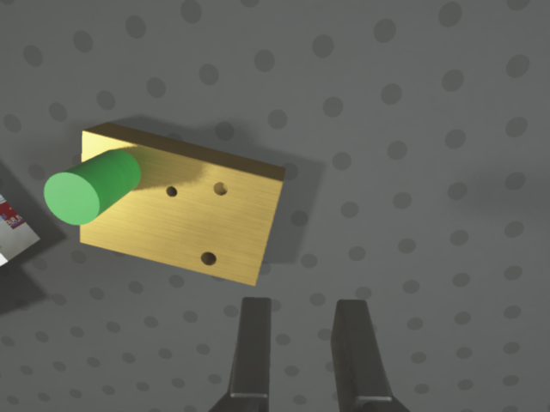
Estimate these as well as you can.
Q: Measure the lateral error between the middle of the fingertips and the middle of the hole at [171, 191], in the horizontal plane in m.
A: ~0.073 m
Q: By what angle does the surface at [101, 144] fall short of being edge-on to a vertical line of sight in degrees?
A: ~90 degrees
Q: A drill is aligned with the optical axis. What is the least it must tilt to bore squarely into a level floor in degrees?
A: ~23 degrees
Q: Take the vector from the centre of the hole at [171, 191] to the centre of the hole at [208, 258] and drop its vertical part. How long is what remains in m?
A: ~0.044 m
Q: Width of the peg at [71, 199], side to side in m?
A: ~0.024 m
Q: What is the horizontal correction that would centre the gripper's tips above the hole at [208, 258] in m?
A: ~0.059 m
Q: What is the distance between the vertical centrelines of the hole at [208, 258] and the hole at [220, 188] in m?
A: ~0.044 m
